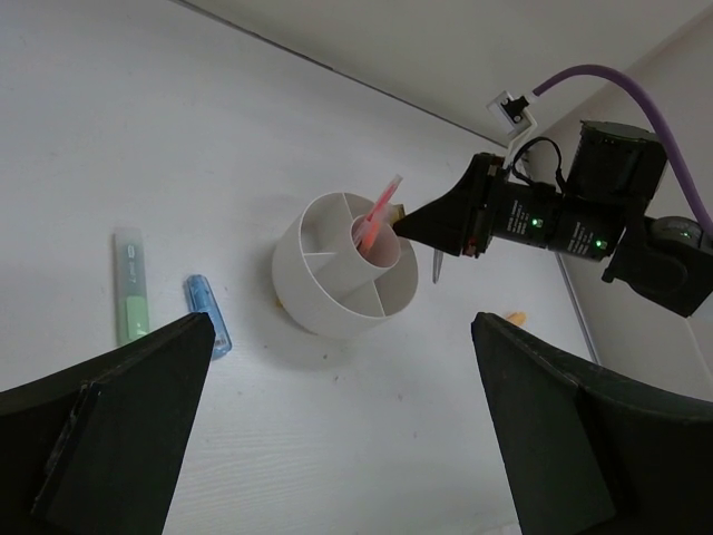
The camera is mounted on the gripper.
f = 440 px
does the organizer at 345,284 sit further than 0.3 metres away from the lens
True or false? True.
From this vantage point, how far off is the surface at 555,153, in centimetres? Roughly 99.5 centimetres from the viewpoint.
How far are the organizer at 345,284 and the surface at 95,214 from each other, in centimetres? 25.2 centimetres or so.
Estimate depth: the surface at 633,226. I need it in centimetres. Estimated at 36.1 centimetres.
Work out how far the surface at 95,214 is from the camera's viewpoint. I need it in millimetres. Maybe 413 millimetres.
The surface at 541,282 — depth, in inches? Roughly 31.9 inches from the viewpoint.
